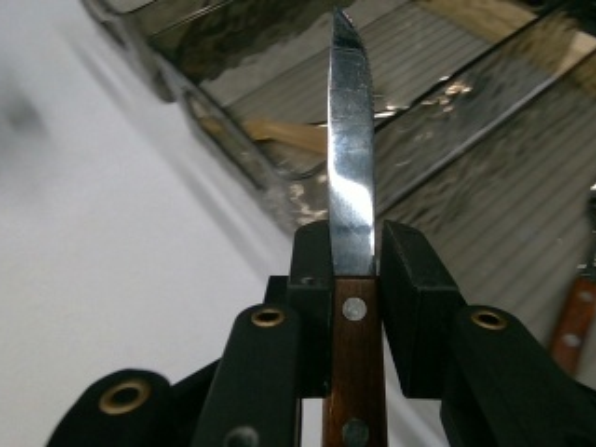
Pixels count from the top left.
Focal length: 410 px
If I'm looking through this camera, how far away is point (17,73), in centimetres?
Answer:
37.7
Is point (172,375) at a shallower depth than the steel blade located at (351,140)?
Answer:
No
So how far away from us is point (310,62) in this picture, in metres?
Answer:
0.338
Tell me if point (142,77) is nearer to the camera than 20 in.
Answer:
Yes
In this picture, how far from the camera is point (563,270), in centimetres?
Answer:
22.1
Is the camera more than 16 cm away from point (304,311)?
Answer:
No
